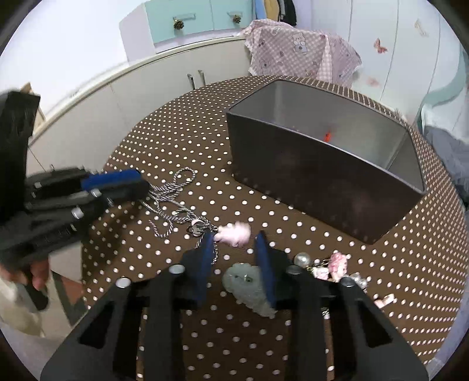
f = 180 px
**Question:** How should the pink charm near (236, 234) be displaced, using the camera's left/right, up/down and forward/back directions, so that it sits where the dark box near (359, 181) is? (Unit: m)
**Answer:** right: 0.070, up: 0.037 and back: 0.042

**Question:** Can you tell me if the pink charm is too wide for a gripper that opens to 0.06 meters? Reply YES or NO.
**Answer:** NO

